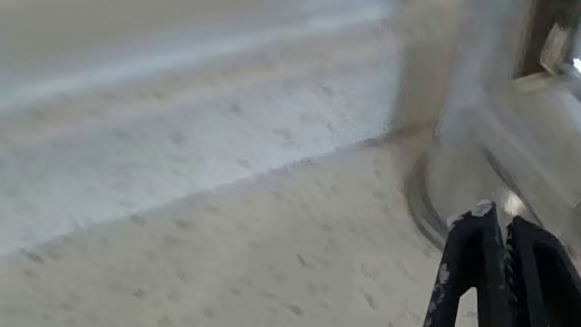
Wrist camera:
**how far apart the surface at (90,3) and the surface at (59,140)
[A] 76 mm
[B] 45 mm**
[B] 45 mm

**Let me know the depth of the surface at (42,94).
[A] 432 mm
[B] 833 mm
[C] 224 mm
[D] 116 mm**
[C] 224 mm

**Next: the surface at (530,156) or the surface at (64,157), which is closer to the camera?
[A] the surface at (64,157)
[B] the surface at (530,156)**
[B] the surface at (530,156)

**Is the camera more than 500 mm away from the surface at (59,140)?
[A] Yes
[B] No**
[B] No

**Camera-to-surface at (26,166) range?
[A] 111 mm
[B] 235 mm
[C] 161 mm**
[B] 235 mm

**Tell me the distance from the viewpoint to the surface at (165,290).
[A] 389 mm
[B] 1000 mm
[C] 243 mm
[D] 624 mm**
[C] 243 mm

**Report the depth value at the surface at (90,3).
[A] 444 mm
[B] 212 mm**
[B] 212 mm

